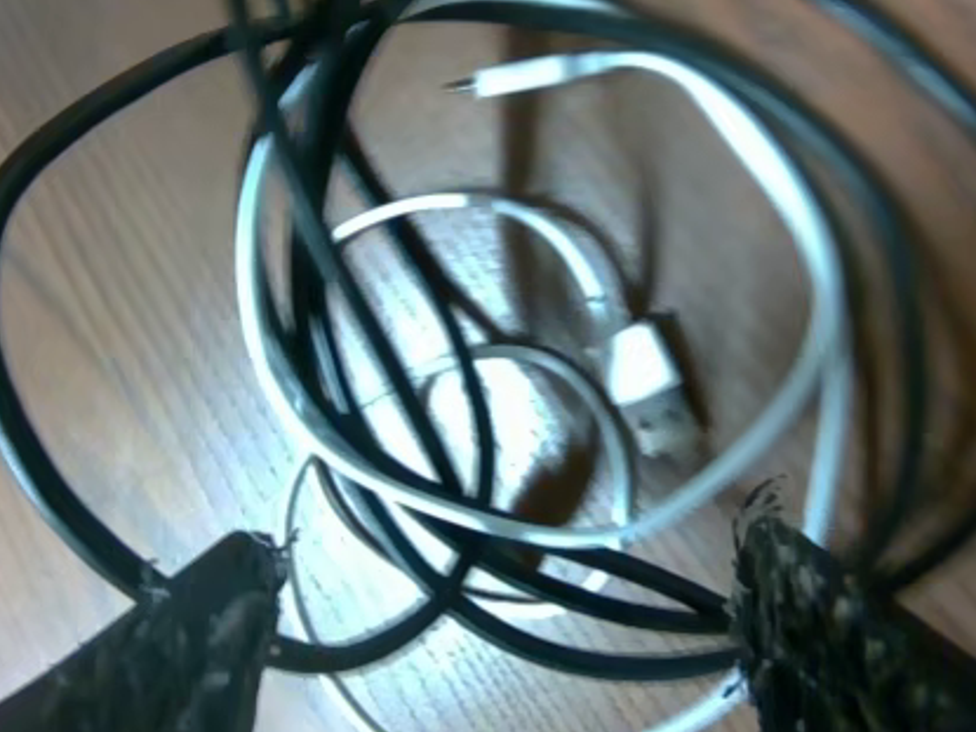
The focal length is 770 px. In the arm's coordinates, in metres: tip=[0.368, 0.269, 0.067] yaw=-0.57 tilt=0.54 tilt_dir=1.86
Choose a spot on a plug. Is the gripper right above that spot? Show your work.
Plug: pixel (640, 368)
Where the gripper would land: (632, 462)
Offset right in the picture ≈ 0.003 m
Offset up in the picture ≈ 0.022 m
Picture right, in the arm's axes = (cos(yaw), sin(yaw)) = (cos(-0.57), sin(-0.57)) = (0.842, -0.540)
Picture up, in the arm's axes = (-sin(yaw), cos(yaw)) = (0.540, 0.842)
Move = offset right · picture right + offset up · picture up = 0.003 · (0.842, -0.540) + 0.022 · (0.540, 0.842) = (0.014, 0.017) m
New position = tip + move = (0.368, 0.269) + (0.014, 0.017) = (0.382, 0.286) m
Distance to move = √(0.014² + 0.017²) = 0.022 m
Lined up (within 0.02 m)? 0.022 ≥ 0.02, so no
